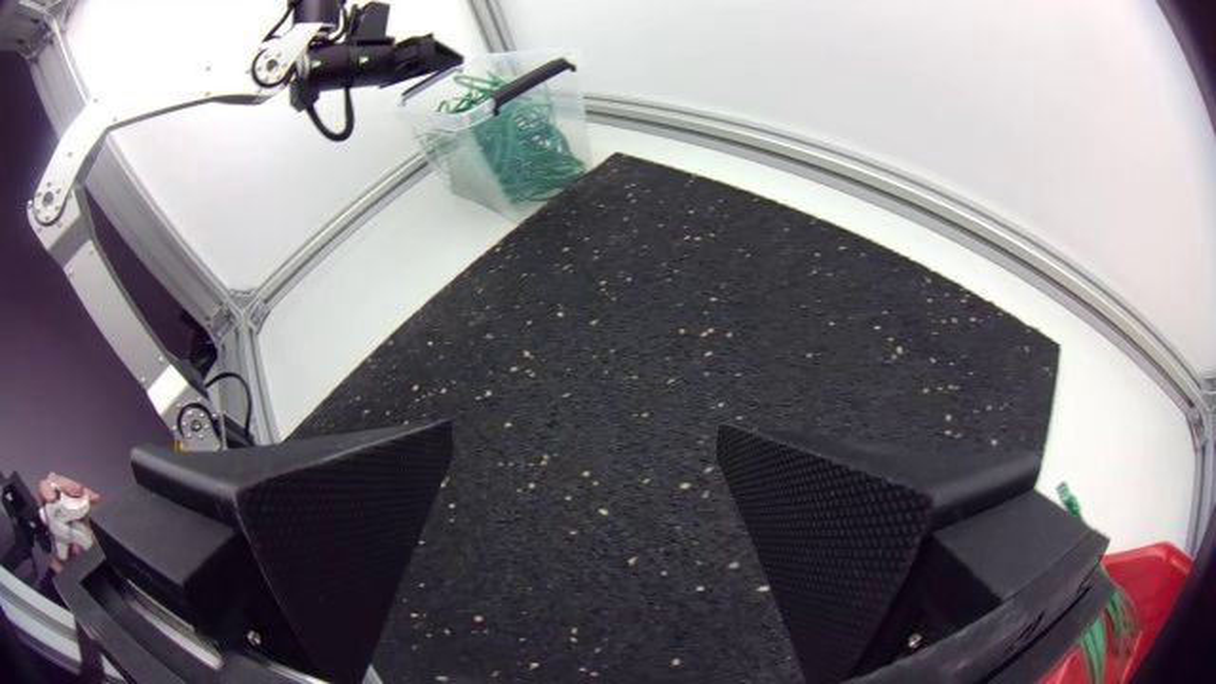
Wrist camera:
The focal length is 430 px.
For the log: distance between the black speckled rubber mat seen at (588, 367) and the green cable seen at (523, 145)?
28.6 centimetres
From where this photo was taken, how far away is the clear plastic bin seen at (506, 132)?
45.3 centimetres
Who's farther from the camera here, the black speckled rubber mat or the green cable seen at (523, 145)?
the green cable
